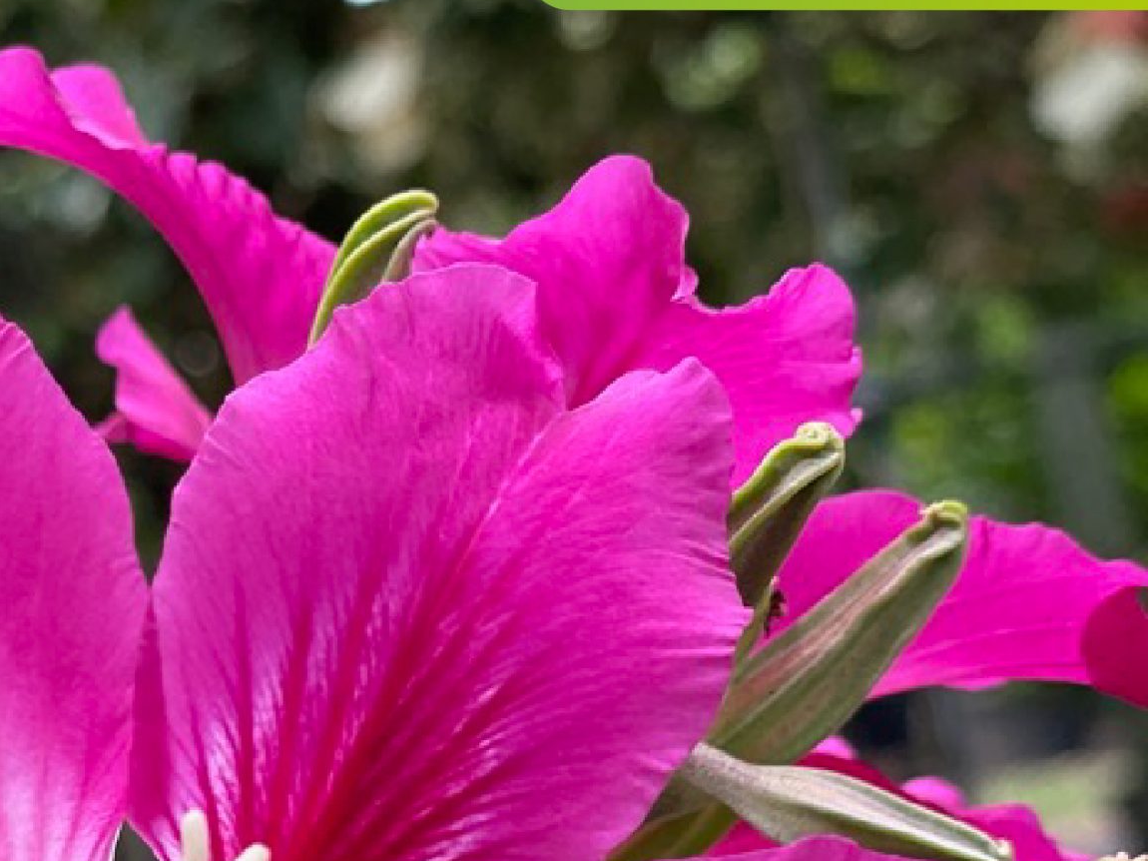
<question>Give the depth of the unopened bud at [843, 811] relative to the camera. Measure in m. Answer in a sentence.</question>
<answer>The unopened bud at [843, 811] is at a depth of 0.290 m.</answer>
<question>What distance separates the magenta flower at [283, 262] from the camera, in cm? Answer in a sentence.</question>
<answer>Relative to the camera, the magenta flower at [283, 262] sits at a depth of 33.8 cm.</answer>
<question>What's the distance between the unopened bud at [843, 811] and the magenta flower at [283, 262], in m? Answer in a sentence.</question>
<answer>The straight-line distance between the unopened bud at [843, 811] and the magenta flower at [283, 262] is 0.077 m.</answer>
